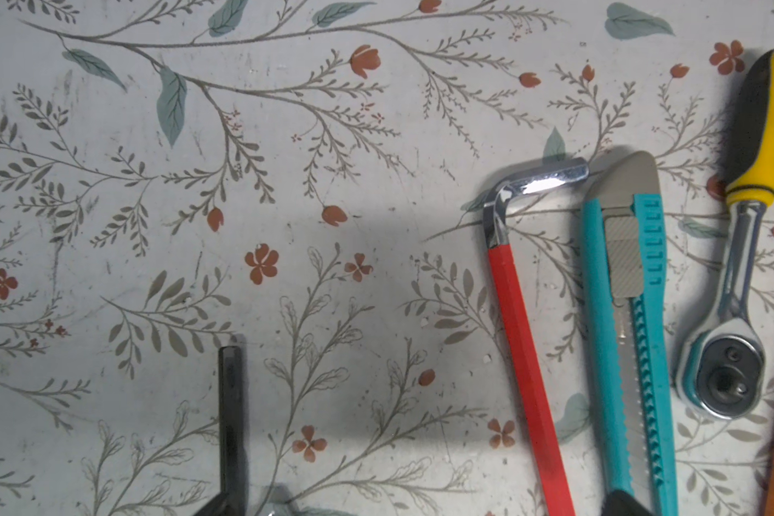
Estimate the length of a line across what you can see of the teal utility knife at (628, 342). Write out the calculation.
Real size ~ 2.9 cm
Edge pixels: (589, 344), (663, 341)
Apparent size = sqrt((663 - 589)**2 + (344 - 341)**2) = 74 px
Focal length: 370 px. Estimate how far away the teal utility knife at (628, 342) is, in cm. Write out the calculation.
Depth = focal length * real size / apparent size = 370 * 2.9 / 74 = 14.5 cm
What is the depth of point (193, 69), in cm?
18.6
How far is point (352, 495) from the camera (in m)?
0.158
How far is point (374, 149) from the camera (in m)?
0.177
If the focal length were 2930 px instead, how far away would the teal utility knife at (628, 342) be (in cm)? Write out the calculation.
Depth = focal length * real size / apparent size = 2930 * 2.9 / 74 = 114.8 cm
